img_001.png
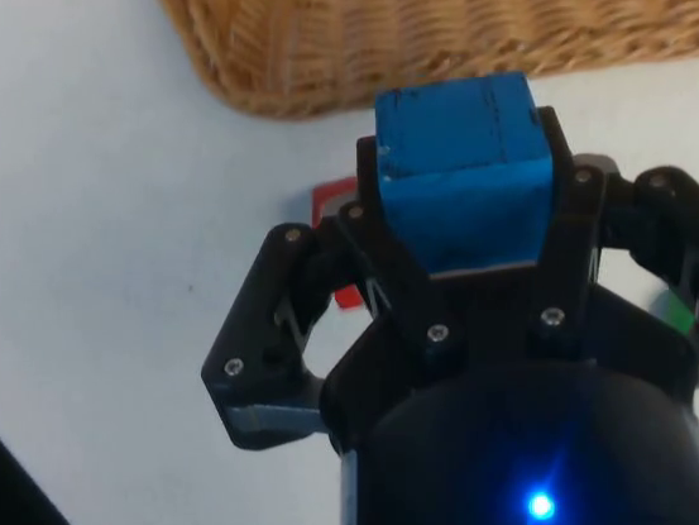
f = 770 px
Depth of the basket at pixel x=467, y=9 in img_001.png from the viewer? 31.7 centimeters
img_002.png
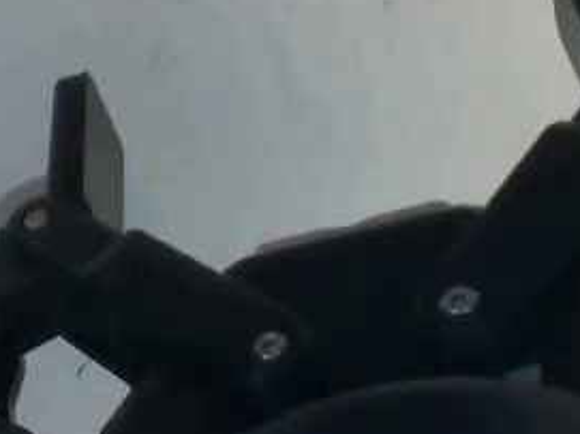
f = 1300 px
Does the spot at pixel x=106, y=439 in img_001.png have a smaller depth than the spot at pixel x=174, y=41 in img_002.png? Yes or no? No
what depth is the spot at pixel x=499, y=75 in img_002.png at 47.4 centimeters
